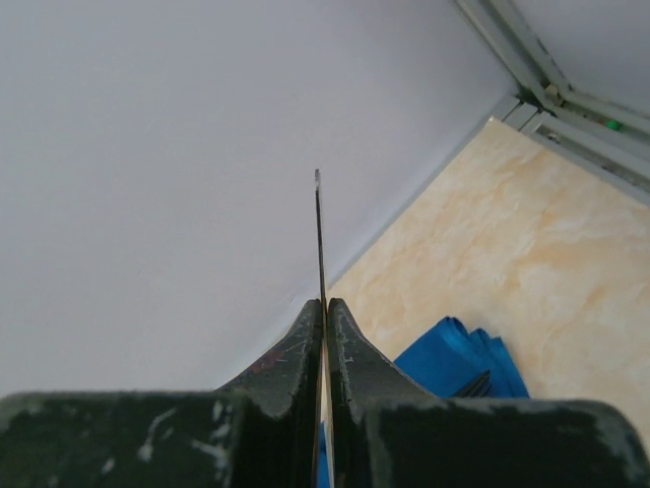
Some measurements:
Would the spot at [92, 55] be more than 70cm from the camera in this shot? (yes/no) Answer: no
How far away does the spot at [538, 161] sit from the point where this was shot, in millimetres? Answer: 342
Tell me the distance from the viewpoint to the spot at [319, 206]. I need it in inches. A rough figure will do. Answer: 18
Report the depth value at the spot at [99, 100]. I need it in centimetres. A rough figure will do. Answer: 37
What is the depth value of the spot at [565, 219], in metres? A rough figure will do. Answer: 0.30
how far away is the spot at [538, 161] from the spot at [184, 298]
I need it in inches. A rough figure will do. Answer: 15
